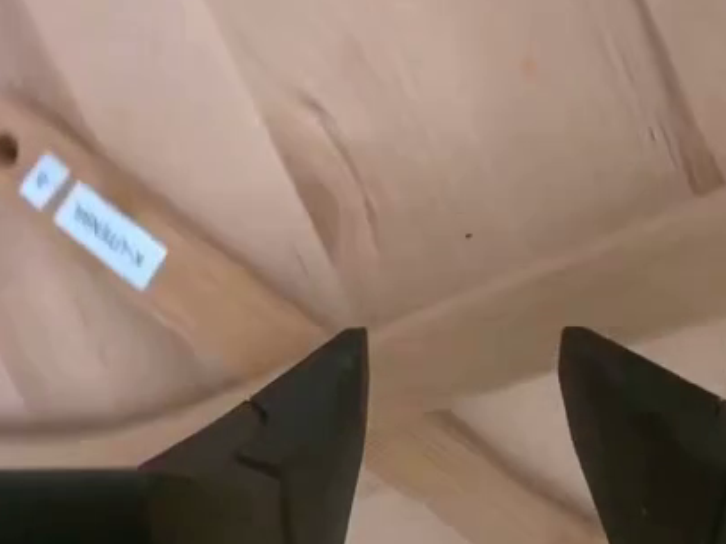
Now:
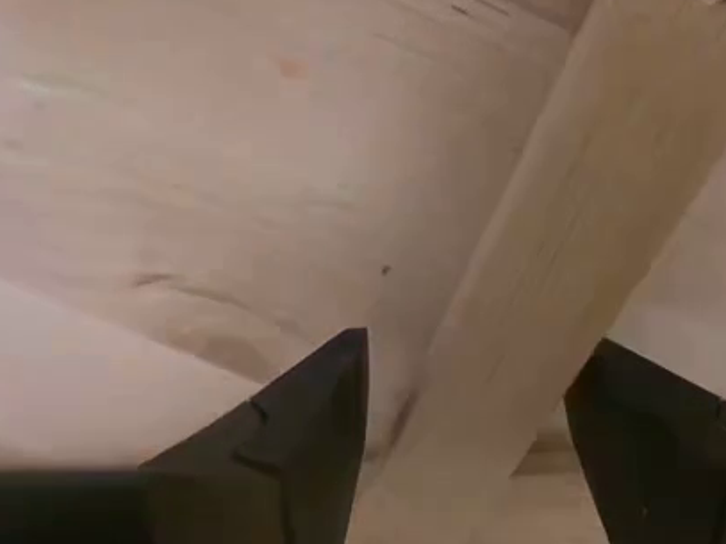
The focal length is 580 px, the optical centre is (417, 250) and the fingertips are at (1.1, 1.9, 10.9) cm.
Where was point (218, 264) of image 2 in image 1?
[365, 136]
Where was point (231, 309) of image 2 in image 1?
[344, 169]
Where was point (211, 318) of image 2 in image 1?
[323, 162]
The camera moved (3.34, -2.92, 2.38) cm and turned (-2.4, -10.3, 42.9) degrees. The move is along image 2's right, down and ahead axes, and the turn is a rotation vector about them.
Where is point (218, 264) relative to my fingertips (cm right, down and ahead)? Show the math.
In image 1: (365, 136)
Lens distortion: small
Without the rotation = (365, 136) rotated by (2.4, 10.3, -42.9) degrees = (388, 143)
Parallax in x = 388 - 218 = 170 px
Pixels from centre = 388 - 417 = -29 px
Depth = (focal length * move right - pixels from centre * move ahead) / parallax = (580 * 3.34 - (-29) * 2.38) / 170 = (1937.2 - (-69.02)) / 170 = 2006.22 / 170 = 11.8 cm
Right of the camera = (x - centre x) * depth / focal length = (218 - 417) * 11.8 / 580 = -4.0 cm
Down from the camera = (y - centre y) * depth / focal length = (264 - 250) * 11.8 / 580 = 0.3 cm
Offset = (right, down, depth) - fingertips = (-4.0, 0.3, 11.8) - (1.1, 1.9, 10.9) = (-5.1, -1.6, 0.9) cm
If I closed now, would that point be between the fingertips? no
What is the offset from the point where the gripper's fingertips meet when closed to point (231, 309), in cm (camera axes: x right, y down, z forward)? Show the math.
In image 1: (344, 169)
Lens distortion: small
Without the rotation = (344, 169) rotated by (2.4, 10.3, -42.9) degrees = (395, 181)
Parallax in x = 395 - 231 = 164 px
Pixels from centre = 395 - 417 = -22 px
Depth = (focal length * move right - pixels from centre * move ahead) / parallax = (580 * 3.34 - (-22) * 2.38) / 164 = (1937.2 - (-52.36)) / 164 = 1989.56 / 164 = 12.1 cm
Right of the camera = (x - centre x) * depth / focal length = (231 - 417) * 12.1 / 580 = -3.9 cm
Down from the camera = (y - centre y) * depth / focal length = (309 - 250) * 12.1 / 580 = 1.2 cm
Offset = (right, down, depth) - fingertips = (-3.9, 1.2, 12.1) - (1.1, 1.9, 10.9) = (-5.0, -0.7, 1.2) cm
If I closed now, would that point be between the fingertips? maybe
